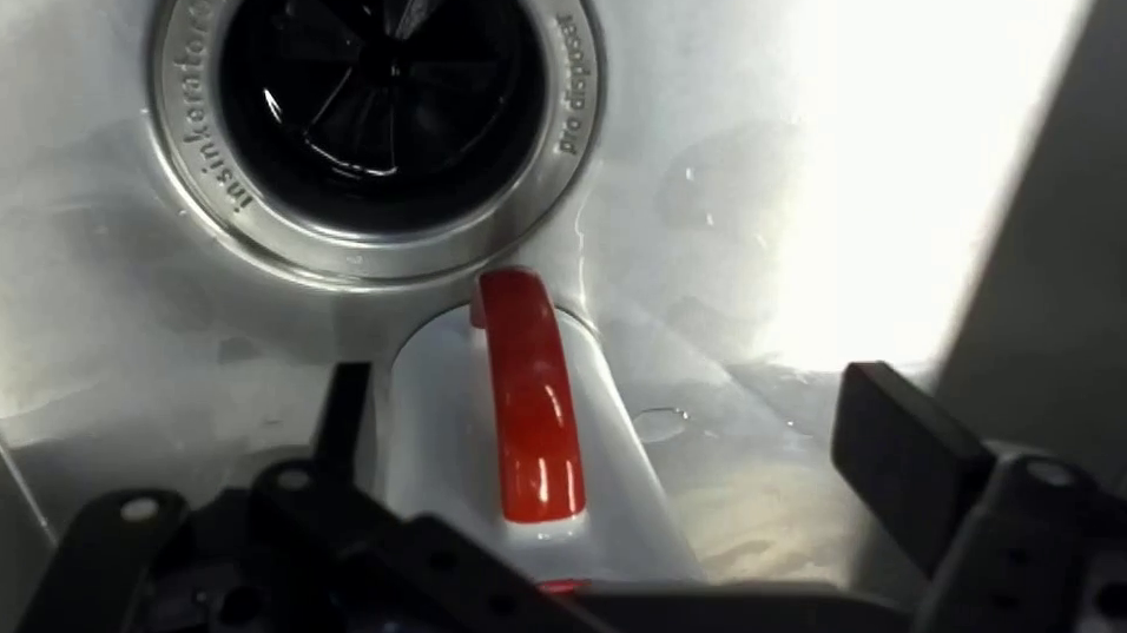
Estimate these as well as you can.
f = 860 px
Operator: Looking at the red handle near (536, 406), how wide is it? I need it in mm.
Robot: roughly 16 mm
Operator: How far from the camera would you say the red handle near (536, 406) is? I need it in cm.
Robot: roughly 17.6 cm
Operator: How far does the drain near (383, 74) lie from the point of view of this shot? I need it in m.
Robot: roughly 0.244 m
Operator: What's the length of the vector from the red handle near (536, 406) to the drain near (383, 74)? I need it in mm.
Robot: roughly 114 mm
